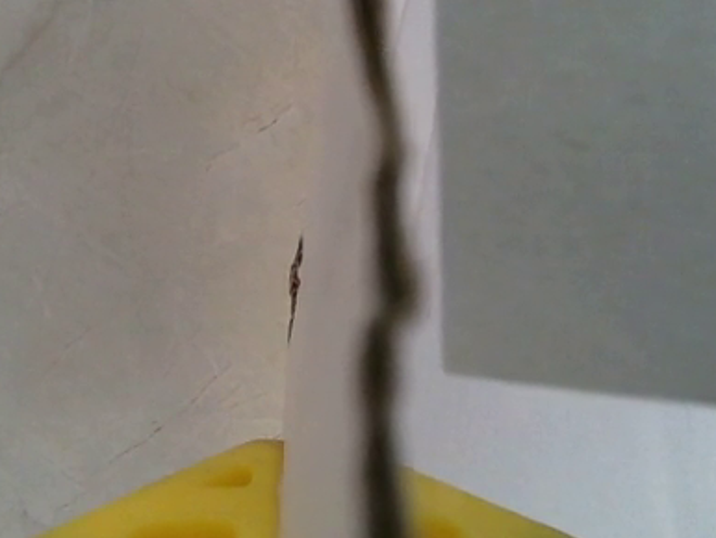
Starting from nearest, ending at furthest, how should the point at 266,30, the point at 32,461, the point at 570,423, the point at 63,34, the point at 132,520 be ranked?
the point at 132,520
the point at 32,461
the point at 63,34
the point at 266,30
the point at 570,423

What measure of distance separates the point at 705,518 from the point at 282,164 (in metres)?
0.21

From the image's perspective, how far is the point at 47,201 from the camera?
202 mm

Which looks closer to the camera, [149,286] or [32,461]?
[32,461]

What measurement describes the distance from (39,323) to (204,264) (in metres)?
0.05

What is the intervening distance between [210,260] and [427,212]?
7.6 centimetres

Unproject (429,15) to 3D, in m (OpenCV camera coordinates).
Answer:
(0.025, -0.089, 0.253)

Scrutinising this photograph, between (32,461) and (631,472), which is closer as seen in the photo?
(32,461)

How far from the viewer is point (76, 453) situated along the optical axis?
196 mm

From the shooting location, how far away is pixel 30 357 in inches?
7.64

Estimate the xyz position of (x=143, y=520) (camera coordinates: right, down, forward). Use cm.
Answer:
(-2.1, 2.4, 7.1)

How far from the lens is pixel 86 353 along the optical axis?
7.91 inches

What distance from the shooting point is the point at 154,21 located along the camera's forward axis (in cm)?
22.5

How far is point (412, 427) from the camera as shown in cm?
24.4

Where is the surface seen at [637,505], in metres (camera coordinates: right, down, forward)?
(0.102, 0.086, 0.286)

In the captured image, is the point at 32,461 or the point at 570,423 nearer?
the point at 32,461

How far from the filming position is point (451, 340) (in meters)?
0.25

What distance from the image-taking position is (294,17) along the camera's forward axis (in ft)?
0.82

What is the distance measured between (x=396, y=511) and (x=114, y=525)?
2.7 centimetres

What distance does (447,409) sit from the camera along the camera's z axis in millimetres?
251

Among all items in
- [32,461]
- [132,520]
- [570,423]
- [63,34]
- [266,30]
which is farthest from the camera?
[570,423]

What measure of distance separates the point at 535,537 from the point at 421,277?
0.18 metres

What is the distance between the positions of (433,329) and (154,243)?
0.319 feet
